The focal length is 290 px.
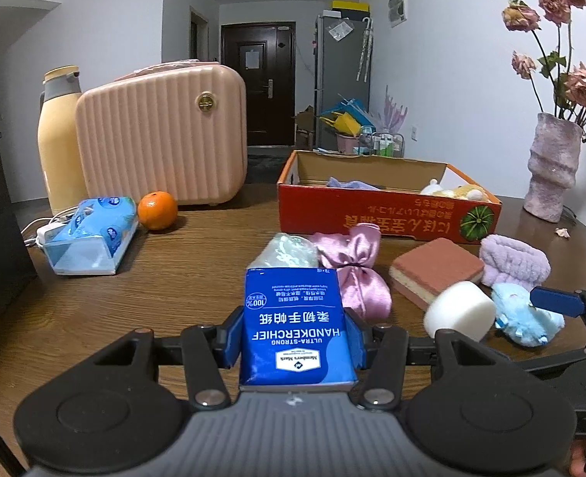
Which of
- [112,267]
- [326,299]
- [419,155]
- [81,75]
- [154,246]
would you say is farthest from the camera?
[81,75]

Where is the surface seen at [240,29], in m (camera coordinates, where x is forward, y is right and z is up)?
(3.690, -0.849, 3.333)

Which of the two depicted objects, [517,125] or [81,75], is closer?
[517,125]

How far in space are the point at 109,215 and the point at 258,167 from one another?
0.988m

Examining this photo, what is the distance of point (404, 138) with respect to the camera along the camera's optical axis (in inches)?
75.34

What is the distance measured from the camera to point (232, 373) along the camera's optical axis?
0.203 meters

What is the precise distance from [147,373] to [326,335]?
0.085 metres

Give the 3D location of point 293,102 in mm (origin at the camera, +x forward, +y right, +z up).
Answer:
(4339, 12, 2205)

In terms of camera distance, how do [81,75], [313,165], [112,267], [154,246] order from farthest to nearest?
[81,75] → [313,165] → [154,246] → [112,267]

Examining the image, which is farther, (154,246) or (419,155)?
(419,155)

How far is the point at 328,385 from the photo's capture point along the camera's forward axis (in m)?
0.113

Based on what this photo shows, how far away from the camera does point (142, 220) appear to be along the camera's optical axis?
1.276ft

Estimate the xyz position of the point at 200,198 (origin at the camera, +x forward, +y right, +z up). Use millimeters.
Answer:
(462, -154, 67)

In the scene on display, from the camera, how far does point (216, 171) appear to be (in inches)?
17.35

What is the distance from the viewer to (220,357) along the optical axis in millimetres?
98

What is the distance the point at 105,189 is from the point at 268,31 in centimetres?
458.7

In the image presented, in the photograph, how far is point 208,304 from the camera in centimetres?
27.5

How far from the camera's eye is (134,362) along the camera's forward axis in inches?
2.75

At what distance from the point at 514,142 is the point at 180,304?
1.163 metres

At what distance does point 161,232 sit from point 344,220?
10.63 inches

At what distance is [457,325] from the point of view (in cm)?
18.5

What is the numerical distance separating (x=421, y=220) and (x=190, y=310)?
0.311 metres

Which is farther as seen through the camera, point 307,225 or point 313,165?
point 313,165
